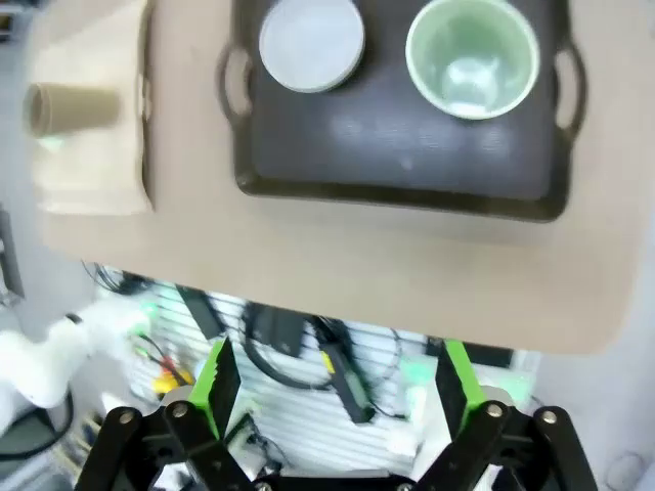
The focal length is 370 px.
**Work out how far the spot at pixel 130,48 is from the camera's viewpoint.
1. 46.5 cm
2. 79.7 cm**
1

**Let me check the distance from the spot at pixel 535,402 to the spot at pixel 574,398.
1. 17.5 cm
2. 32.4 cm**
1

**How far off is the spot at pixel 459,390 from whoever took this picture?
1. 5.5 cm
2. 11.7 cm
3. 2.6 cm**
2

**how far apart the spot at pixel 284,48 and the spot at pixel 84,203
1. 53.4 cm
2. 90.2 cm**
1

